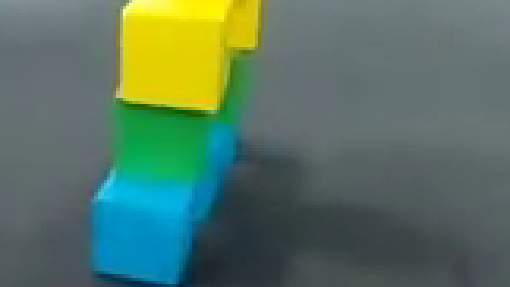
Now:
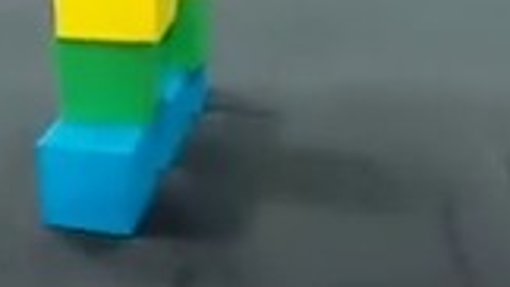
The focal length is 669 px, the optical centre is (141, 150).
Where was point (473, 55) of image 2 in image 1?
[483, 111]
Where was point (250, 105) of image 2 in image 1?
[278, 157]
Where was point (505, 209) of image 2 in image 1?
out of view
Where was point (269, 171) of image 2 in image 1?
[299, 225]
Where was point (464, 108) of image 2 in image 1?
[475, 167]
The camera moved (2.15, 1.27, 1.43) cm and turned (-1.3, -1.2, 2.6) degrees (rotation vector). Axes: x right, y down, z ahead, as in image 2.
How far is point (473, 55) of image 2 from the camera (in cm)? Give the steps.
Same point in image 1: (483, 111)
Lens distortion: too large to triangulate
Estimated depth: about 33.1 cm
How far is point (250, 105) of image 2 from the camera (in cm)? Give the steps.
Same point in image 1: (278, 157)
Lens distortion: small
Corrected for the turn = (278, 157) rotated by (1.3, 1.2, -2.6) degrees = (293, 135)
Shift in x = 293 - 250 = 43 px
Pixels from centre = 293 - 141 = 152 px
Depth = (focal length * move right - pixels from centre * move ahead) / shift = (669 * 2.15 - 152 * 1.43) / 43 = (1438.35 - 217.36) / 43 = 1220.99 / 43 = 28.4 cm
